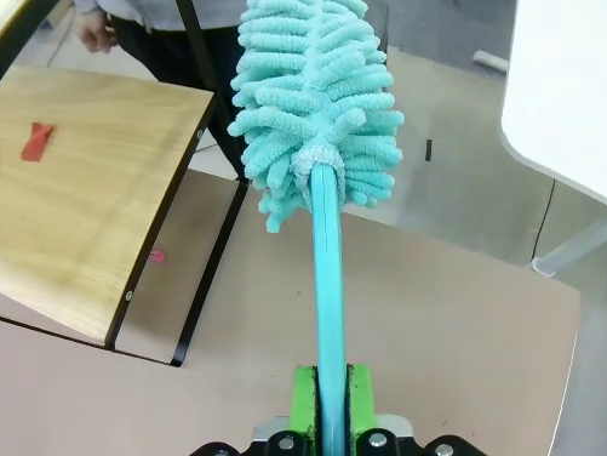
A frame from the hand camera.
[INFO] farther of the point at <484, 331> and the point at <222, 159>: The point at <222, 159>
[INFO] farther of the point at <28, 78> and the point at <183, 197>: The point at <183, 197>
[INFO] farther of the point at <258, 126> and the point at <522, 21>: The point at <522, 21>
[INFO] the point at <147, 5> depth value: 0.508 m
